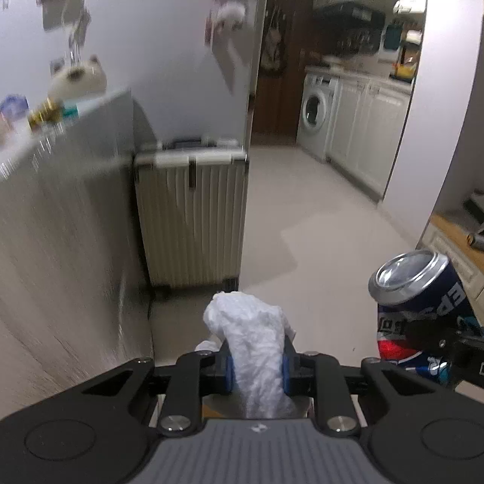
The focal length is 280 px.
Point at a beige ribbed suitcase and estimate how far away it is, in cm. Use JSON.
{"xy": [190, 193], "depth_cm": 79.0}
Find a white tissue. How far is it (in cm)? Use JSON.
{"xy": [253, 327], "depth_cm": 12.3}
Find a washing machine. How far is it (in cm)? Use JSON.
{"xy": [320, 93], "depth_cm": 216.4}
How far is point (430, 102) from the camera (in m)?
1.13
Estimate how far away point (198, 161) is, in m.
0.74
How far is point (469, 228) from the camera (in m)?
1.24
